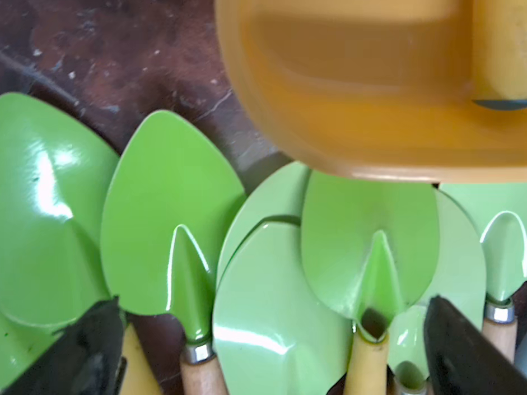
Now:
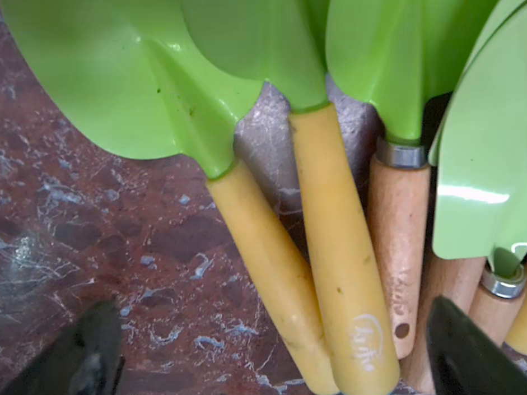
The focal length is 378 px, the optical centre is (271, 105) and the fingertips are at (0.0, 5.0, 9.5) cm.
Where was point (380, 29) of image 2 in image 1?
[156, 267]
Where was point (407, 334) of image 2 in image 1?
out of view
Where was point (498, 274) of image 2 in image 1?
out of view
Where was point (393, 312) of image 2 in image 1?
out of view
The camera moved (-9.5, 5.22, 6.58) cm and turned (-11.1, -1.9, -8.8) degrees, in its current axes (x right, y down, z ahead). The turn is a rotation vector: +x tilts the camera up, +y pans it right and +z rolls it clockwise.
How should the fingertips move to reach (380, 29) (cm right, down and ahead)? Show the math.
Match in image 1: (156, 267)
Lens distortion: small
With the camera's turn undone = (156, 267) rotated by (11.1, 1.9, 8.8) degrees = (159, 168)
Shift in x = 159 - 380 = -221 px
Pixels from centre = 159 - 271 = -112 px
Depth = (focal length * move right - pixels from centre * move ahead) / shift = (378 * (-9.5) - (-112) * 6.58) / (-221) = (-3591 - (-736.96)) / (-221) = -2854.04 / (-221) = 12.9 cm
Right of the camera ≈ 3.7 cm
Down from the camera ≈ -2.4 cm
From the fingertips = (right, down, depth) - fingertips = (3.7, -2.4, 12.9) - (0.0, 5.0, 9.5) = (3.7, -7.4, 3.4) cm
Between the fingers? no
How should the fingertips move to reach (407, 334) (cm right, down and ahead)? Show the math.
Match in image 1: out of view, so can't triangulate
Depth ≈ 15.6 cm
Right of the camera ≈ 5.7 cm
Down from the camera ≈ 8.9 cm
From the fingertips = (right, down, depth) - fingertips = (5.7, 8.9, 15.6) - (0.0, 5.0, 9.5) = (5.7, 3.9, 6.1) cm
Between the fingers? no
